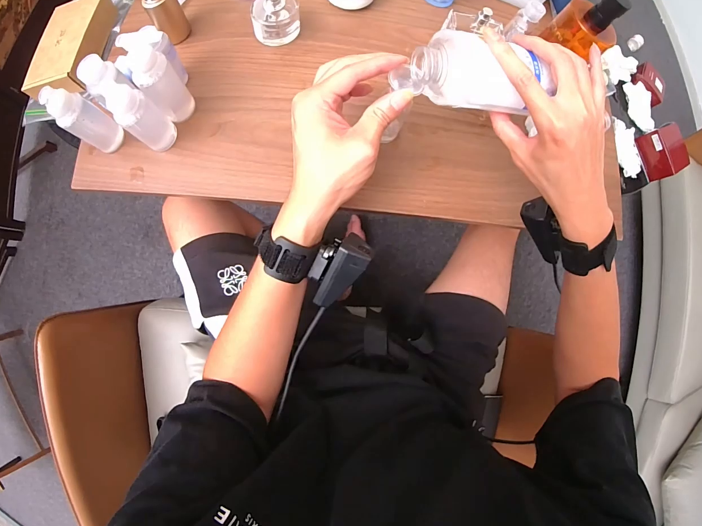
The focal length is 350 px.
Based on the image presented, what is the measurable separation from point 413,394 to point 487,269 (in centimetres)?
28.8

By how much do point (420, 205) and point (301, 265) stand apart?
15.1cm

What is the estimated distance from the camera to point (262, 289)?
0.975ft

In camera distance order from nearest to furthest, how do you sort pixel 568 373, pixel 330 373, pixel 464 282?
1. pixel 568 373
2. pixel 330 373
3. pixel 464 282

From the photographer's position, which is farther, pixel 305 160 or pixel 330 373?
pixel 330 373

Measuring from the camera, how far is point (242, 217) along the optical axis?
0.530m

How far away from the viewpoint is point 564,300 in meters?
0.312

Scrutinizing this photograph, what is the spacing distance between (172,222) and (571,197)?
53.6cm

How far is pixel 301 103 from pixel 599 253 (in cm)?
27.3

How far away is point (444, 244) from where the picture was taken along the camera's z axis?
3.286ft

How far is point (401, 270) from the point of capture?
96.3 cm

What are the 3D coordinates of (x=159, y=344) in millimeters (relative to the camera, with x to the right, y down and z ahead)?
(-343, 153, 552)

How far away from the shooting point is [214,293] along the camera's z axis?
0.481 m

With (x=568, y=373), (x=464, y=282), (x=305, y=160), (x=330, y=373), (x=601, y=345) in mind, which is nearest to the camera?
(x=305, y=160)

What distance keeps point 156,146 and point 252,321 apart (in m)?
0.220

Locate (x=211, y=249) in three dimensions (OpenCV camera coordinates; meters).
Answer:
(-0.214, -0.018, 0.505)

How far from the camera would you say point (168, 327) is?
55.6 centimetres

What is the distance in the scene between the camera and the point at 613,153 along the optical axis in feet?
1.301

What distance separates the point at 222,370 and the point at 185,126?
0.267 meters

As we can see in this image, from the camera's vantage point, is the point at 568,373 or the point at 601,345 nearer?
the point at 601,345

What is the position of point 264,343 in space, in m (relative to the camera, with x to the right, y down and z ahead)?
(-0.081, 0.075, 0.314)

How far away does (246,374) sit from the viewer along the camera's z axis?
0.319m
